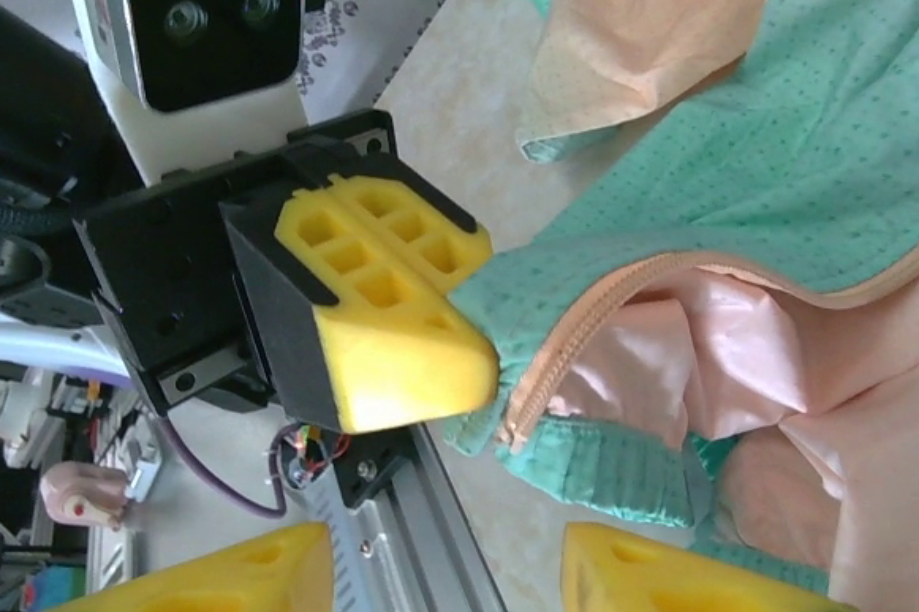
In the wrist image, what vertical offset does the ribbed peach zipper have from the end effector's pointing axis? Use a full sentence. Relative to where the jaws point in the wrist view, the ribbed peach zipper is 0.022 m up.
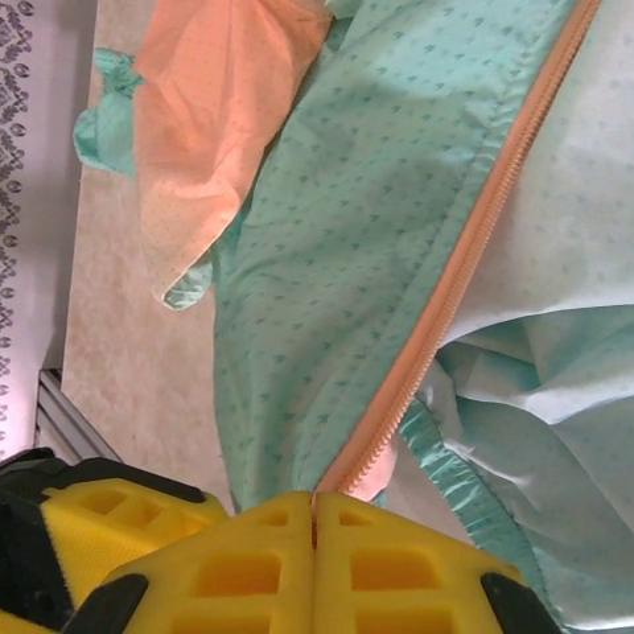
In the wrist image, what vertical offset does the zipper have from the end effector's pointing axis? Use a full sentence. Relative to where the jaws point in the wrist view, the zipper is 0.004 m up.
